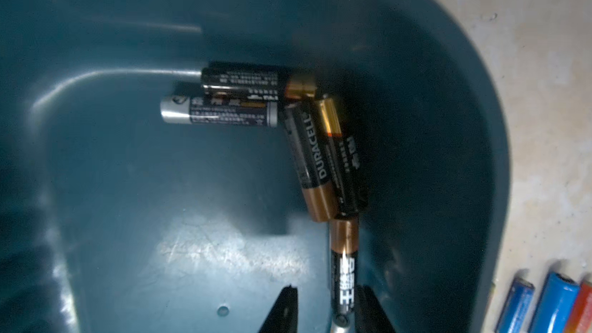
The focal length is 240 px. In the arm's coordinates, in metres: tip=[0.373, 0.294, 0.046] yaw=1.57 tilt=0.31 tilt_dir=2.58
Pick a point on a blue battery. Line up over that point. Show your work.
Blue battery: pixel (560, 291)
Spot straight below the gripper: (307, 258)
Offset right in the image ≈ 0.162 m
Offset up in the image ≈ -0.035 m
Image right, in the arm's axes = (cos(yaw), sin(yaw)) = (cos(1.57), sin(1.57)) = (0.001, 1.000)
Image up, in the arm's axes = (-sin(yaw), cos(yaw)) = (-1.000, 0.001)
Move = offset right · image right + offset up · image up = 0.162 · (0.001, 1.000) + (-0.035) · (-1.000, 0.001) = (0.035, 0.162) m
Goal = tip + move = (0.373, 0.294) + (0.035, 0.162) = (0.408, 0.456) m
Distance to move = √(0.035² + 0.162²) = 0.166 m
Already lined up (within 0.02 m)? 0.166 ≥ 0.02, so no
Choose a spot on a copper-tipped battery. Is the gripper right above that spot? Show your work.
Copper-tipped battery: pixel (305, 137)
Spot straight below the gripper: (307, 258)
Offset right in the image ≈ -0.002 m
Offset up in the image ≈ 0.059 m
Image right, in the arm's axes = (cos(yaw), sin(yaw)) = (cos(1.57), sin(1.57)) = (0.001, 1.000)
Image up, in the arm's axes = (-sin(yaw), cos(yaw)) = (-1.000, 0.001)
Move = offset right · image right + offset up · image up = -0.002 · (0.001, 1.000) + 0.059 · (-1.000, 0.001) = (-0.059, -0.002) m
Goal = tip + move = (0.373, 0.294) + (-0.059, -0.002) = (0.314, 0.292) m
Distance to move = √((-0.059)² + (-0.002)²) = 0.059 m
Lined up (within 0.02 m)? 0.059 ≥ 0.02, so no
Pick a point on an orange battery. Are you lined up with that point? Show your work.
Orange battery: pixel (588, 299)
Spot straight below the gripper: (307, 258)
Offset right in the image ≈ 0.193 m
Offset up in the image ≈ -0.048 m
Image right, in the arm's axes = (cos(yaw), sin(yaw)) = (cos(1.57), sin(1.57)) = (0.001, 1.000)
Image up, in the arm's axes = (-sin(yaw), cos(yaw)) = (-1.000, 0.001)
Move = offset right · image right + offset up · image up = 0.193 · (0.001, 1.000) + (-0.048) · (-1.000, 0.001) = (0.048, 0.193) m
Goal = tip + move = (0.373, 0.294) + (0.048, 0.193) = (0.421, 0.487) m
Distance to move = √(0.048² + 0.193²) = 0.199 m
Lined up (within 0.02 m)? 0.199 ≥ 0.02, so no
